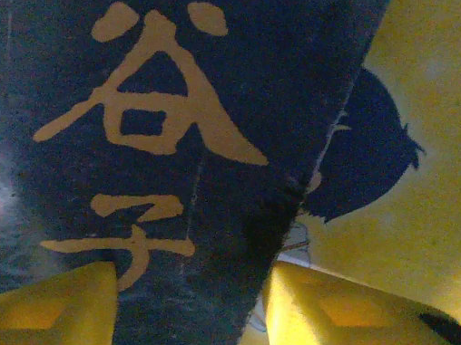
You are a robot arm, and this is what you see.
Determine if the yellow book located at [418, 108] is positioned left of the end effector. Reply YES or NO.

NO

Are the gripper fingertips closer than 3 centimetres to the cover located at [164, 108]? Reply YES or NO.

NO

